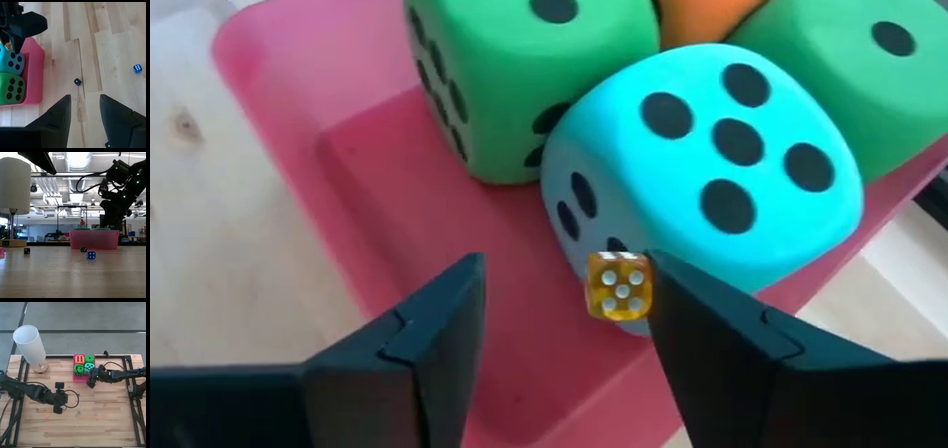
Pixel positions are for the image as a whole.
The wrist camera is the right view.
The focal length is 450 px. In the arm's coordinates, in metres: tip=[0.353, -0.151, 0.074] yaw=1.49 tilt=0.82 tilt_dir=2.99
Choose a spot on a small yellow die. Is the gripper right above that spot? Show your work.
Small yellow die: at (619, 287)
Spot straight below the gripper: (573, 276)
Gap right in the image ≈ 0.009 m
Gap up in the image ≈ -0.004 m
Image right, in the arm's axes = (cos(yaw), sin(yaw)) = (cos(1.49), sin(1.49)) = (0.081, 0.997)
Image up, in the arm's axes = (-sin(yaw), cos(yaw)) = (-0.997, 0.081)
Move = gap right · image right + gap up · image up = 0.009 · (0.081, 0.997) + (-0.004) · (-0.997, 0.081) = (0.005, 0.009) m
Target = tip + move = (0.353, -0.151) + (0.005, 0.009) = (0.358, -0.142) m
Distance to move = √(0.005² + 0.009²) = 0.010 m
Lined up (within 0.02 m)? 0.010 < 0.02, so yes
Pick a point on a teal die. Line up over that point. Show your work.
Teal die: at (713, 148)
Spot straight below the gripper: (573, 276)
Gap right in the image ≈ 0.045 m
Gap up in the image ≈ 0.041 m
Image right, in the arm's axes = (cos(yaw), sin(yaw)) = (cos(1.49), sin(1.49)) = (0.081, 0.997)
Image up, in the arm's axes = (-sin(yaw), cos(yaw)) = (-0.997, 0.081)
Move = gap right · image right + gap up · image up = 0.045 · (0.081, 0.997) + 0.041 · (-0.997, 0.081) = (-0.037, 0.048) m
Target = tip + move = (0.353, -0.151) + (-0.037, 0.048) = (0.316, -0.103) m
Distance to move = √((-0.037)² + 0.048²) = 0.061 m
Lined up to begin with (within 0.02 m)? 0.061 ≥ 0.02, so no
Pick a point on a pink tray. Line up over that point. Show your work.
Pink tray: at (262, 52)
Spot straight below the gripper: (573, 276)
Gap right in the image ≈ -0.105 m
Gap up in the image ≈ 0.085 m
Image right, in the arm's axes = (cos(yaw), sin(yaw)) = (cos(1.49), sin(1.49)) = (0.081, 0.997)
Image up, in the arm's axes = (-sin(yaw), cos(yaw)) = (-0.997, 0.081)
Move = gap right · image right + gap up · image up = -0.105 · (0.081, 0.997) + 0.085 · (-0.997, 0.081) = (-0.093, -0.098) m
Target = tip + move = (0.353, -0.151) + (-0.093, -0.098) = (0.260, -0.249) m
Distance to move = √((-0.093)² + (-0.098)²) = 0.135 m
Lined up to begin with (within 0.02 m)? 0.135 ≥ 0.02, so no
